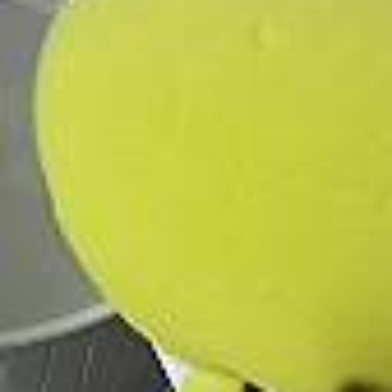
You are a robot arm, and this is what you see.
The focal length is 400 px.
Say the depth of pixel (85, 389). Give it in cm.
The depth is 88.5cm.

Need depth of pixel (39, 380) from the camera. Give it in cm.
That's 81.4cm.

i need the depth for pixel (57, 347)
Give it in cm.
About 81.0cm from the camera.

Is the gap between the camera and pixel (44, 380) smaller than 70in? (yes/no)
Yes.

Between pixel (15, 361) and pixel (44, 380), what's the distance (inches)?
About 3.1in apart.

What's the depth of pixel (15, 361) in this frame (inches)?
Looks like 30.5in.

